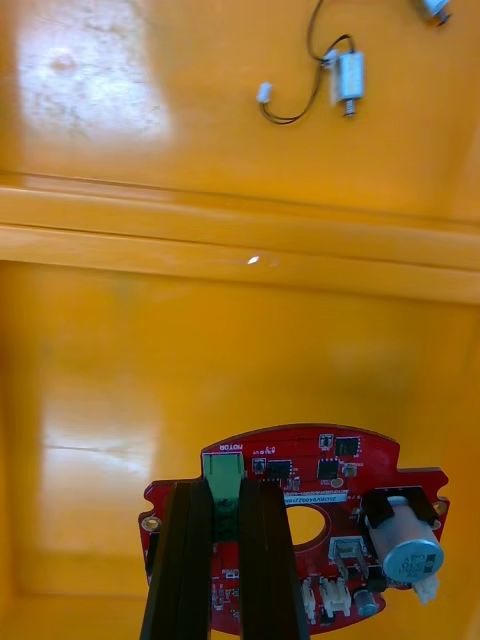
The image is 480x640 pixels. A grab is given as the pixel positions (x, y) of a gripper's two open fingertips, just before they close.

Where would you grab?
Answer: [[317, 82], [379, 76]]

